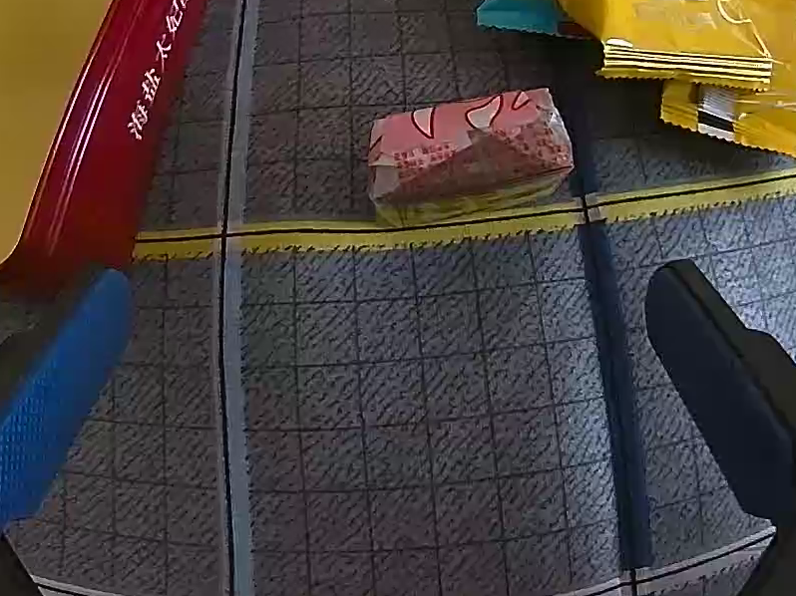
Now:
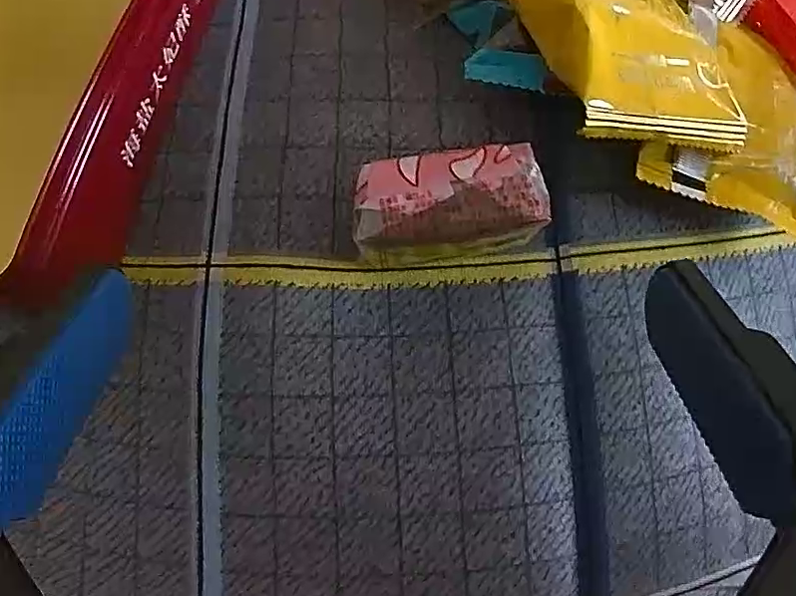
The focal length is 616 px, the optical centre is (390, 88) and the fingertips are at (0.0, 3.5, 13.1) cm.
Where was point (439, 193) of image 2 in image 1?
[456, 144]
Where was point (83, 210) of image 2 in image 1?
[89, 189]
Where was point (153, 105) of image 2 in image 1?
[158, 75]
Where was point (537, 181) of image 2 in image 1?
[557, 127]
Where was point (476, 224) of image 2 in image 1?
[496, 175]
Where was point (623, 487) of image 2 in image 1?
[663, 446]
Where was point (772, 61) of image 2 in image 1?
out of view
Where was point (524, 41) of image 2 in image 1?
out of view
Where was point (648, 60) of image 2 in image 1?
out of view
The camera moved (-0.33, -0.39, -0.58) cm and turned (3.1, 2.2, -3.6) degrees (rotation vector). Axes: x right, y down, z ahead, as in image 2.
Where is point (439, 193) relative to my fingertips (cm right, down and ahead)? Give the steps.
Same point in image 1: (456, 144)
Lens distortion: too large to triangulate
Estimated depth ≈ 15.2 cm
Right of the camera = (x - centre x) × depth / focal length = (439 - 390) × 15.2 / 616 = 1.2 cm
Down from the camera = (y - centre y) × depth / focal length = (193 - 88) × 15.2 / 616 = 2.6 cm
From the fingertips = (right, down, depth) - fingertips = (1.2, 2.6, 15.2) - (0.0, 3.5, 13.1) = (1.2, -0.9, 2.1) cm
Is that point where the fingertips would close? no
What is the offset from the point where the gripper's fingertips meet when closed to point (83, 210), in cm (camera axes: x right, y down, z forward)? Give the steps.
Same point in image 1: (89, 189)
Lens distortion: too large to triangulate
Estimated depth ≈ 14.1 cm
Right of the camera ≈ -7.8 cm
Down from the camera ≈ 3.1 cm
From the fingertips = (right, down, depth) - fingertips = (-7.8, 3.1, 14.1) - (0.0, 3.5, 13.1) = (-7.8, -0.4, 1.0) cm
Is that point where the fingertips would close? no
